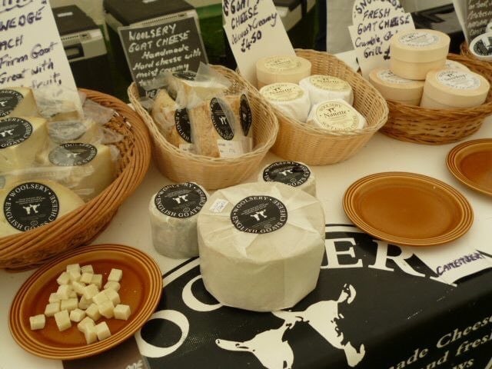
Give your best guess for how wide the wicker basket at (213, 165) is.
1: 10.3 cm
2: 39.4 cm
3: 20.2 cm
=> 3: 20.2 cm
If you measured the terracotta plate at (71, 338) with a tape, what would you get along its longest side?
1: 22.6 cm
2: 12.6 cm
=> 1: 22.6 cm
What's the camera's distance to the paper wrapped cheese at (260, 245)?
1: 22.1 cm
2: 46.4 cm
3: 10.5 cm
4: 97.6 cm
=> 4: 97.6 cm
How far is the wicker basket at (213, 165) from me, looking through this camera?
1: 65.0 cm
2: 37.3 cm
3: 113.3 cm
=> 3: 113.3 cm
Would the paper wrapped cheese at (260, 245) make it through a 10 cm-wide passage?
1: Yes
2: No
=> 2: No
